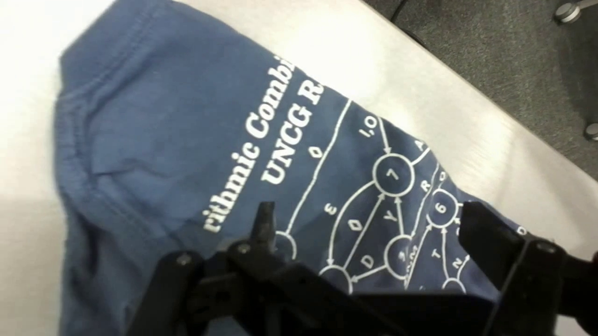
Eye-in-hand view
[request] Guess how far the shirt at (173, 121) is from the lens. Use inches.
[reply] Around 7.4 inches.
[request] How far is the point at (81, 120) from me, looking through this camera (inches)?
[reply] Estimated at 6.7 inches.
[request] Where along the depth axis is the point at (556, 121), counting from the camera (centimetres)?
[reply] 135.7 centimetres, roughly.
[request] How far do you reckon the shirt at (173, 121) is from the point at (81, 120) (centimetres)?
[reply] Looks like 4.2 centimetres.
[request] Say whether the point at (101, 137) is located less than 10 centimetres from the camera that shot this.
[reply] No
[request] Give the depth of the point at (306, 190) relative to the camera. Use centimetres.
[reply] 21.6 centimetres from the camera.
